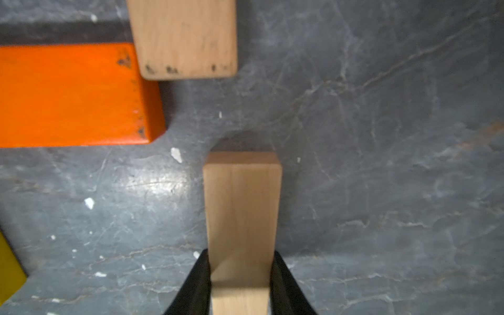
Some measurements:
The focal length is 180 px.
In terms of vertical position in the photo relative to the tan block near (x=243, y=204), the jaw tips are further down.
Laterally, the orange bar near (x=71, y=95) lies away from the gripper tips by 6cm to the left.
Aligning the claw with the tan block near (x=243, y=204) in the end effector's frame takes 0cm to the left and 4cm up.
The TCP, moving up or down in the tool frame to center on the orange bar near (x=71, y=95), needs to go 8cm up.
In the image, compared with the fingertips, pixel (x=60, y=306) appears lower.
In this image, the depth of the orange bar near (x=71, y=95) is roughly 6cm.
